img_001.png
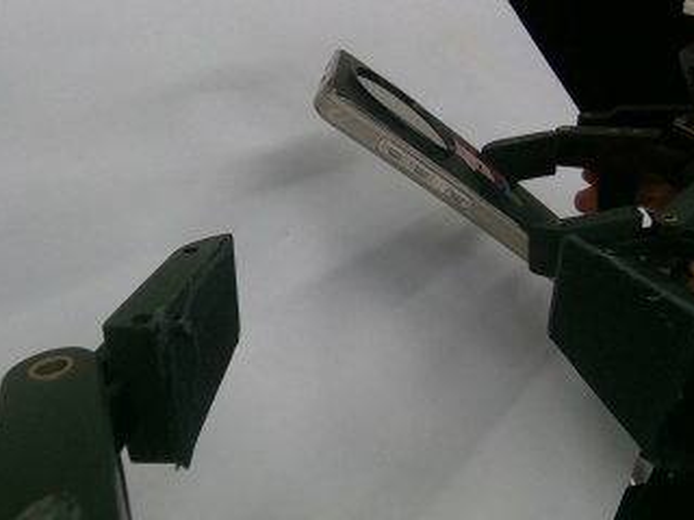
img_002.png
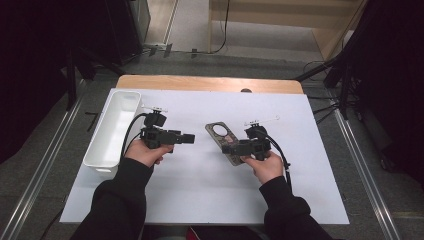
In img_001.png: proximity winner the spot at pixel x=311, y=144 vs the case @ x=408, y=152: The case @ x=408, y=152.
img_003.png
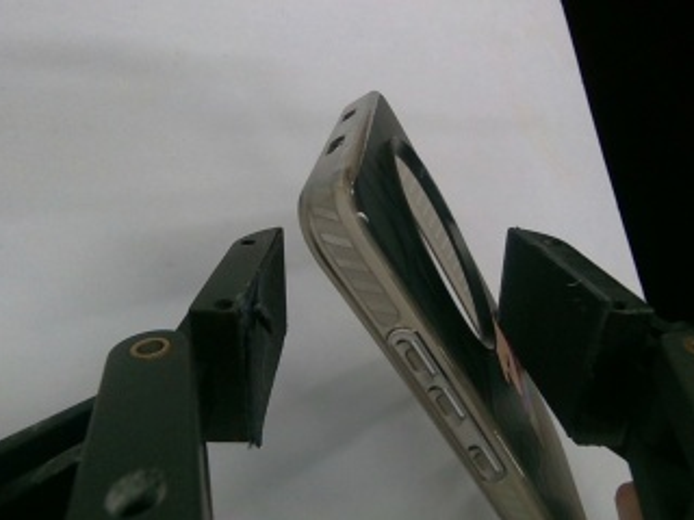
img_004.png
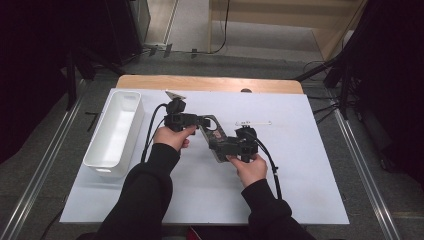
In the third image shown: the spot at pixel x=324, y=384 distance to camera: 20.0 cm.
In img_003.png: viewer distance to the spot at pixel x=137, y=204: 16.3 cm.
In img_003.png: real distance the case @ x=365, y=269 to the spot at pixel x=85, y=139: 12.7 cm.
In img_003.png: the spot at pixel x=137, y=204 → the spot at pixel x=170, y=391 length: 12.0 cm.
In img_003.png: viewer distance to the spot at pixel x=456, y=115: 29.8 cm.
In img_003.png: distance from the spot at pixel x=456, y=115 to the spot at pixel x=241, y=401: 26.2 cm.
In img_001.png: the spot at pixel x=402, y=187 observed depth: 29.4 cm.
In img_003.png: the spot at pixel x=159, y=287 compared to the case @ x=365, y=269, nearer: The case @ x=365, y=269.
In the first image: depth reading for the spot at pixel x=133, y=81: 21.8 cm.
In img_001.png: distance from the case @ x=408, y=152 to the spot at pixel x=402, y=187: 12.5 cm.
